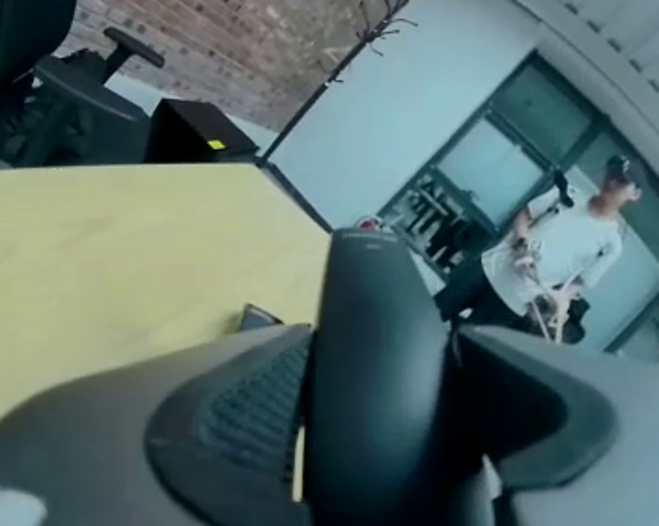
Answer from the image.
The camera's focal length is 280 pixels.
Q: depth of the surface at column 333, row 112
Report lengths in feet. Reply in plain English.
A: It's 7.4 feet away.
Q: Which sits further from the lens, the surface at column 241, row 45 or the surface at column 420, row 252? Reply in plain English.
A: The surface at column 420, row 252 is the more distant one.
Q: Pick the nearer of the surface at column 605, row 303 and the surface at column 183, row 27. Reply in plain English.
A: It's the surface at column 183, row 27.
